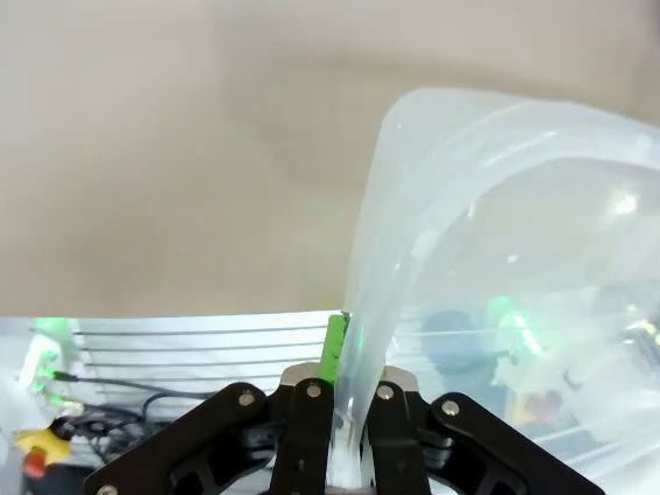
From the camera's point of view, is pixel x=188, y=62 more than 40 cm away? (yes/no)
No.
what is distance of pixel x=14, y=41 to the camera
20 cm.
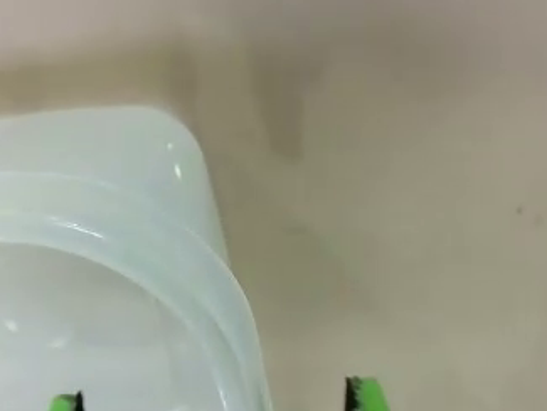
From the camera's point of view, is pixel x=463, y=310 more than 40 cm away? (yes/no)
No.
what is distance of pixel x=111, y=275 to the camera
21 cm.
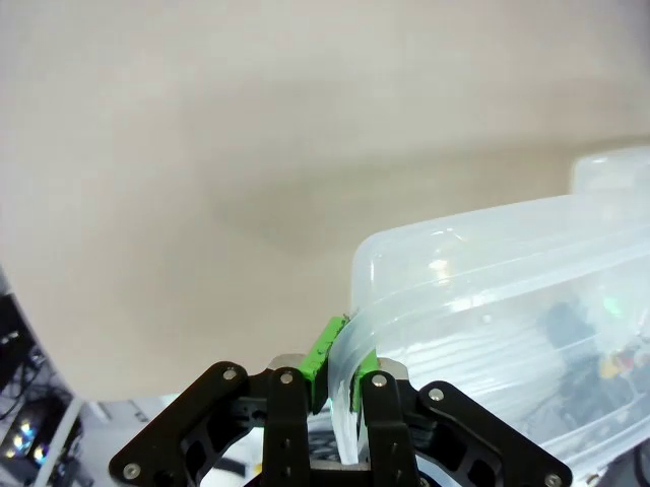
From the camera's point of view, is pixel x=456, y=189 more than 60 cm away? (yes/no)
No.
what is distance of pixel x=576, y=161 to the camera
35 cm.
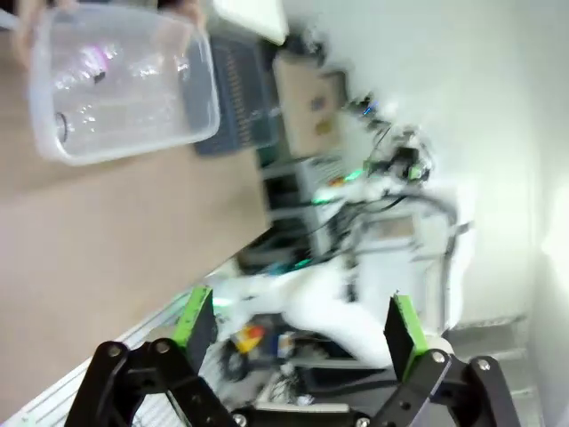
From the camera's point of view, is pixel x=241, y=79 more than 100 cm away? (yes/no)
No.
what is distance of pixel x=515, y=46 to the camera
227 cm.
